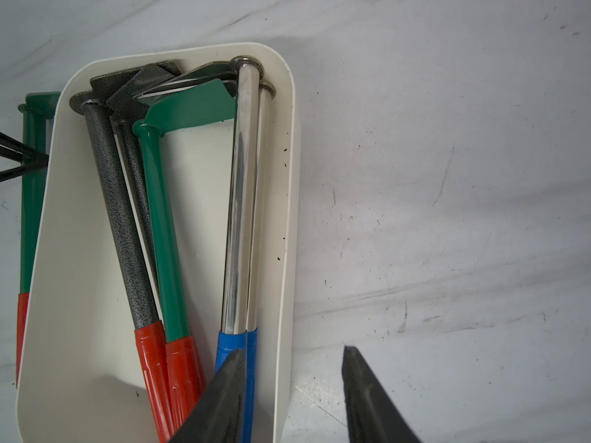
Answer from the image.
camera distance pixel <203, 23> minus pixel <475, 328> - 9.0 cm
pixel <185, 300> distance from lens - 28.5 cm
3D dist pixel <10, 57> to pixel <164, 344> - 49.3 cm
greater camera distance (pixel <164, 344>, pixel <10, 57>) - pixel <10, 57>
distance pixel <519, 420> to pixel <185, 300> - 34.5 cm
